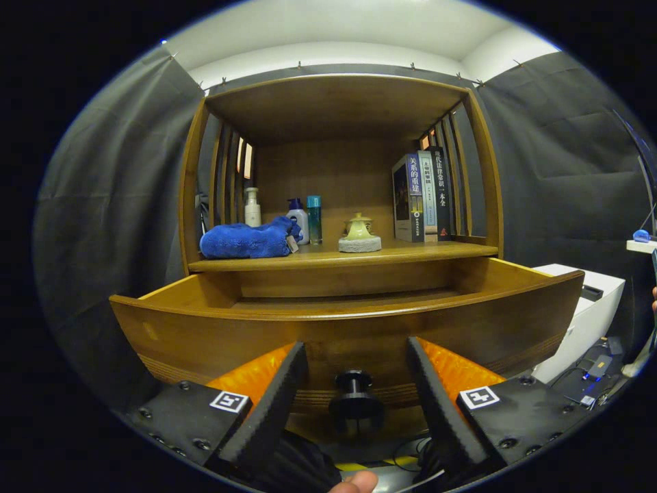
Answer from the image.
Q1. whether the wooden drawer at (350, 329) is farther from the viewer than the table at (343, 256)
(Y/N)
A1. N.

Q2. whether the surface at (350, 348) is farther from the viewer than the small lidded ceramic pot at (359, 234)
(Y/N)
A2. N.

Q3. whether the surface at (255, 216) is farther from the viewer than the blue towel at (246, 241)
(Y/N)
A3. Y.

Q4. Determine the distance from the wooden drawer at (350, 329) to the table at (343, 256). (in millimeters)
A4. approx 211 millimeters

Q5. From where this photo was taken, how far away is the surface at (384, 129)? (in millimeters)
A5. About 585 millimeters from the camera.

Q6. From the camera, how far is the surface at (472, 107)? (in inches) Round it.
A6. Estimated at 12 inches.

